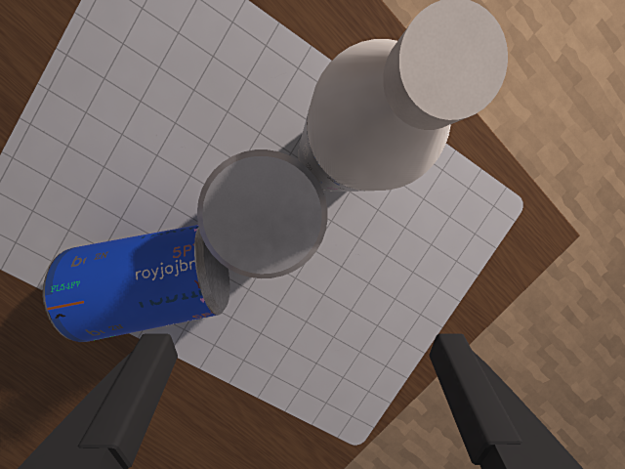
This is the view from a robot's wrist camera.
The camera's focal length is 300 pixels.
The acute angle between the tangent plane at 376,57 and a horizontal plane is 62 deg.
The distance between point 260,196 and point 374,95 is 8.5cm.
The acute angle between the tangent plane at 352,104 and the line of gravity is 28 deg.
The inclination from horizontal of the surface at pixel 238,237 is 0 deg.
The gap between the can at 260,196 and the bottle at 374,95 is 0.4cm.
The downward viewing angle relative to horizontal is 81 deg.
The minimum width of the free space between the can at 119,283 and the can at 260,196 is 1.4cm.
